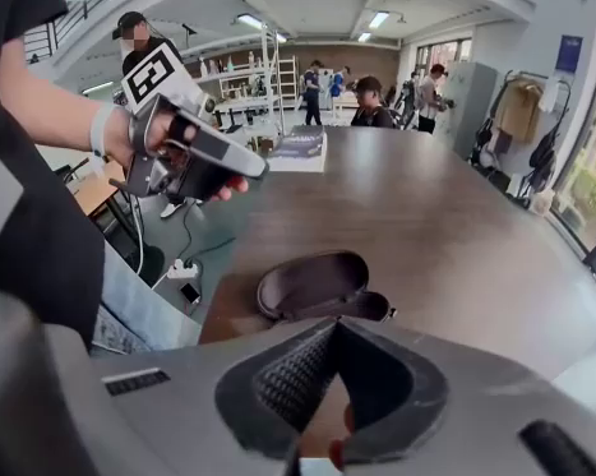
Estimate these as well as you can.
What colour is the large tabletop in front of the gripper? Brown
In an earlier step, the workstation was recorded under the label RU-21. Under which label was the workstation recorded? RU-21
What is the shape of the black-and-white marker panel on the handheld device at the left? Square
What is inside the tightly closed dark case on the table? The dark case on the table is open, not closed.
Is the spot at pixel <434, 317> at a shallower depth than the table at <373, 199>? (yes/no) Yes
